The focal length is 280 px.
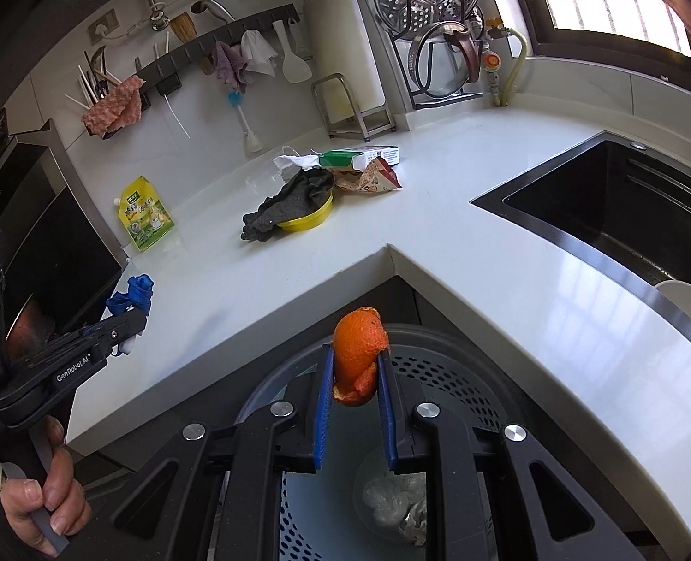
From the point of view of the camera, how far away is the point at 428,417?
0.070 meters

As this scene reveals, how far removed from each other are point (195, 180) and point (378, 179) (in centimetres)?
57.5

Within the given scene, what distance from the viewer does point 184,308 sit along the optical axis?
0.296 metres

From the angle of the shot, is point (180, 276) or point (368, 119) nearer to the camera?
point (180, 276)

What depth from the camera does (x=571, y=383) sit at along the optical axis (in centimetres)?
10.4

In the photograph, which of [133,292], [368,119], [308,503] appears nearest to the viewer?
[133,292]

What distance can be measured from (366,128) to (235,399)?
0.563 m

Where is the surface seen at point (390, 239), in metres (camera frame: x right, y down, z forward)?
(0.040, -0.037, 0.252)

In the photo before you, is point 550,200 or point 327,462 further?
point 327,462

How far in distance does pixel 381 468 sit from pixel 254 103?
0.846 m

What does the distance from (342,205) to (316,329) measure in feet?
0.521

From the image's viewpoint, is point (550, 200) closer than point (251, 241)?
Yes

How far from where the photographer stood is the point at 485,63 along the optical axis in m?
0.457

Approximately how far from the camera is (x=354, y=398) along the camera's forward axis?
4.16 inches

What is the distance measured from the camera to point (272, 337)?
24.6cm

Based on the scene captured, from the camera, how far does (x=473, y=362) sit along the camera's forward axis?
20.4 centimetres

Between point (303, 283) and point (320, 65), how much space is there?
60.5 cm

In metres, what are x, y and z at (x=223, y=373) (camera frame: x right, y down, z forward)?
(-0.116, 0.088, 0.243)

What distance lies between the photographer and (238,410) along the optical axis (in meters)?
0.279

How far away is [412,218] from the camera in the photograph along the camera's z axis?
0.870ft

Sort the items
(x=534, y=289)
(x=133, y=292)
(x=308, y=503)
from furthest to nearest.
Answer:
(x=308, y=503)
(x=133, y=292)
(x=534, y=289)

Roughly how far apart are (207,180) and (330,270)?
23.92 inches

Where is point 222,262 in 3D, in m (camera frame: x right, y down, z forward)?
(-0.161, -0.025, 0.346)
